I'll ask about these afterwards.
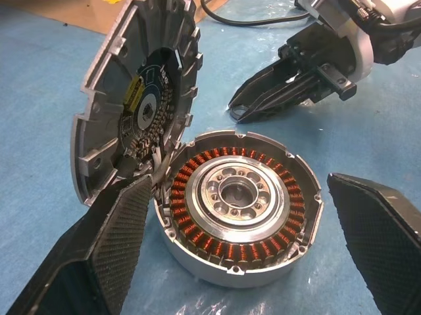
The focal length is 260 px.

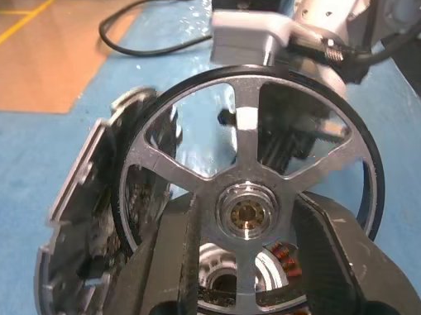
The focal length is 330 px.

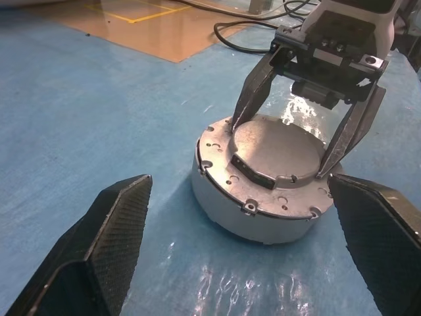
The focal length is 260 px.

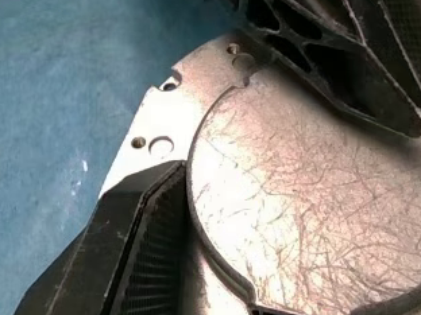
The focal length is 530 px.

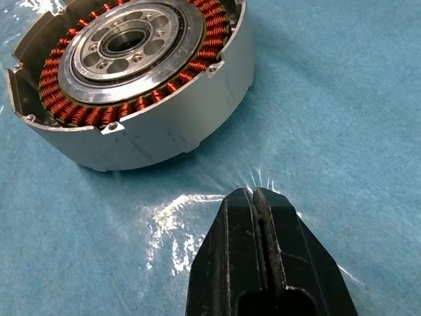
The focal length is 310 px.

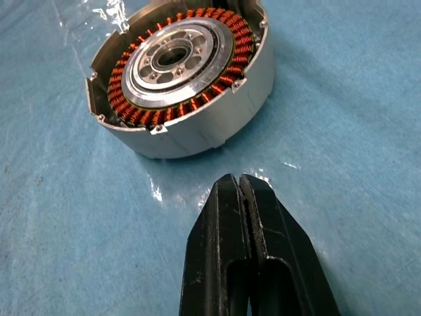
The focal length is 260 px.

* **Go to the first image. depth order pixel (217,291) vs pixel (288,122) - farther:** pixel (288,122)
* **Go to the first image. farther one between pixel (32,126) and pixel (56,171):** pixel (32,126)
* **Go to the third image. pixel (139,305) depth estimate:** 11.8 cm
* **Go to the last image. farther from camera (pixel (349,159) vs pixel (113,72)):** pixel (113,72)
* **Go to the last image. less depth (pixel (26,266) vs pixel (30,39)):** pixel (26,266)
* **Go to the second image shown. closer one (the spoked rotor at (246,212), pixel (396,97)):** the spoked rotor at (246,212)
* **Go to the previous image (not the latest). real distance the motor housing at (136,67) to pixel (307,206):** 7.8 cm
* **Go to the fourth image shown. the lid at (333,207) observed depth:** 9.1 cm
